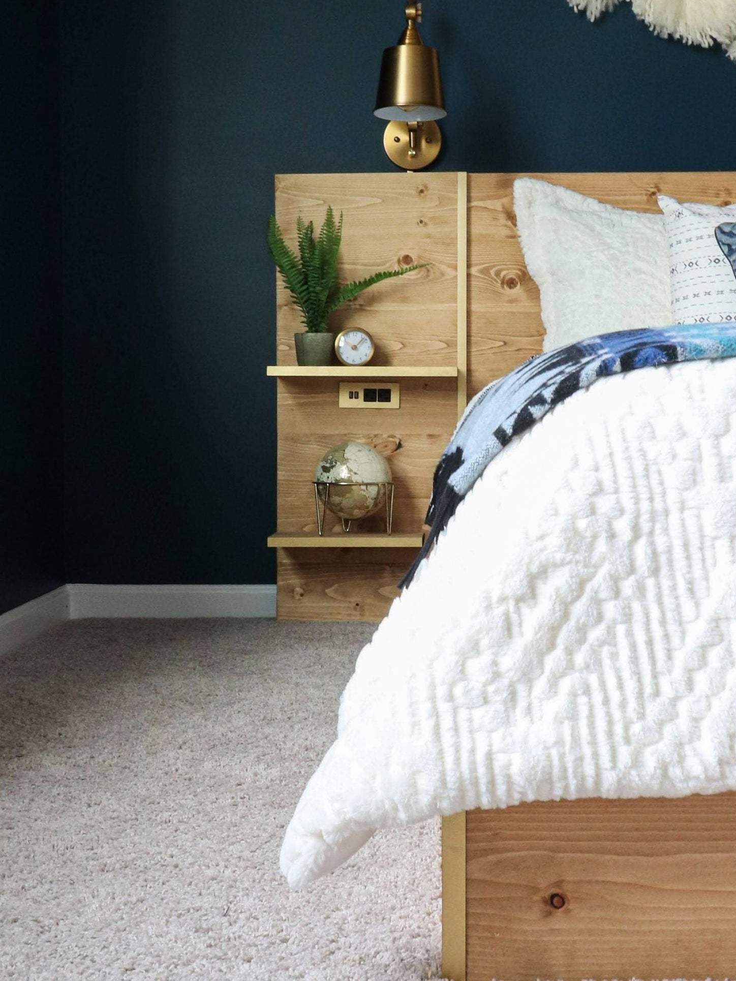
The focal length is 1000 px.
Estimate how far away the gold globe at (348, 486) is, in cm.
254.1
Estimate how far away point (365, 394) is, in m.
2.680
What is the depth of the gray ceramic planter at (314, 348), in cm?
256.1
